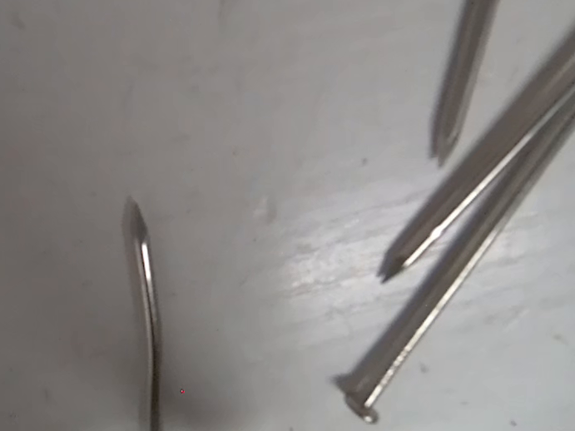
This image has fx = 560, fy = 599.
Q: How far off is the surface at <140, 107> from whoever took this picture?
A: 82 millimetres.
Q: Estimate the distance that separates the surface at <521, 381> and the single nail at <152, 378>.
A: 69 millimetres.
Q: Estimate the depth separation of the surface at <521, 381> relative to the surface at <76, 343>.
A: 21 millimetres.
Q: Estimate depth: the single nail at <152, 378>.
A: 97 millimetres.
Q: From the camera's point of view, is the surface at <403, 200> more than 200 millimetres away?
A: No.
Q: If I'm looking through this camera, how far away is the surface at <389, 203>?
A: 96 millimetres.
Q: camera to the surface at <105, 22> distance pls
A: 78 millimetres.
Q: The surface at <432, 178> is how far from the camera?
A: 96 millimetres.
